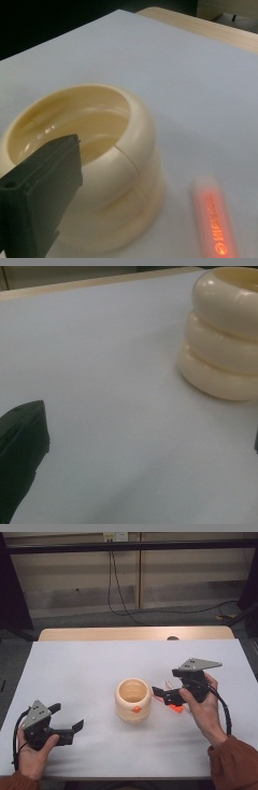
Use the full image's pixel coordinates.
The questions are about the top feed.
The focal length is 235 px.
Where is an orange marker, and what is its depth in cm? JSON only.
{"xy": [214, 218], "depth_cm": 18.0}
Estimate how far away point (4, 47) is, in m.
0.637
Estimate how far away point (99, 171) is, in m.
0.125
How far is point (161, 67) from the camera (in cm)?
36.2
